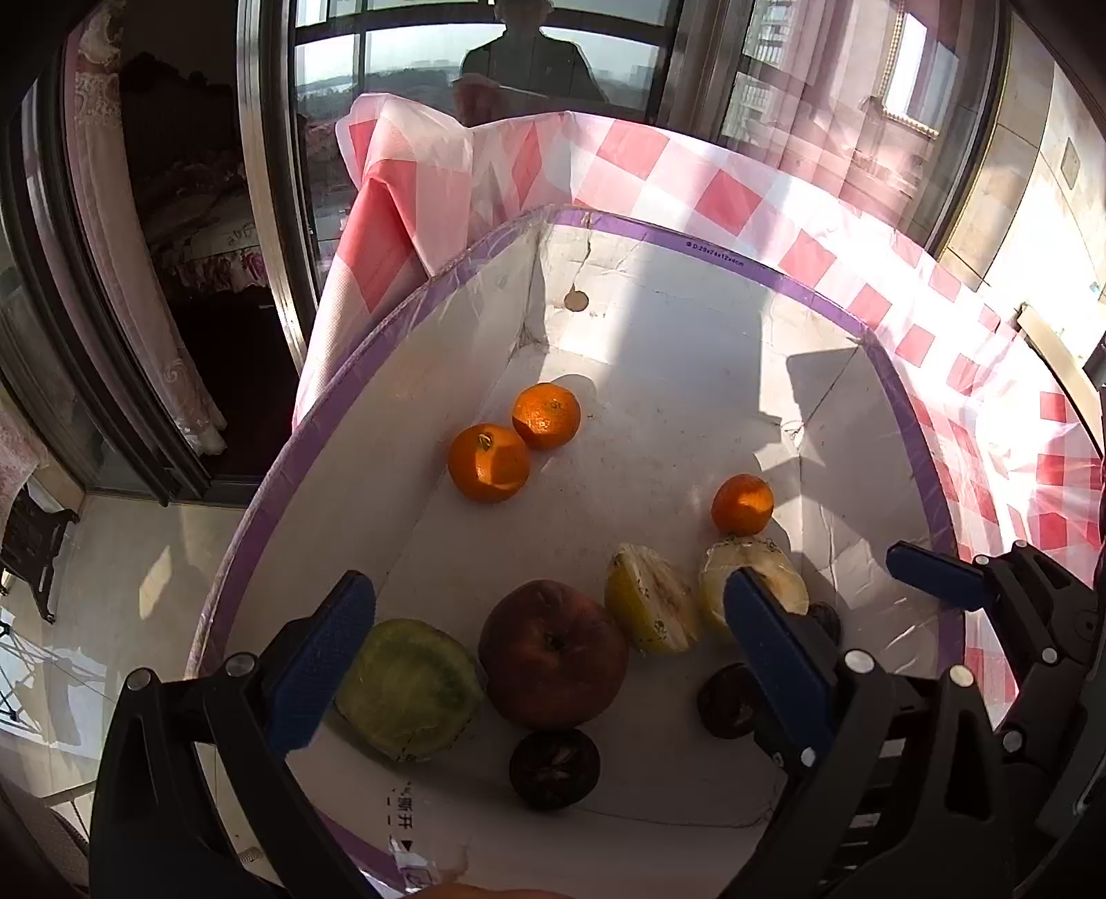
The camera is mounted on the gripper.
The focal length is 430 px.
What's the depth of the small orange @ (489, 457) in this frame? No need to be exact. It's about 22 cm away.
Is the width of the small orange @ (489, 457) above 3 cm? Yes.
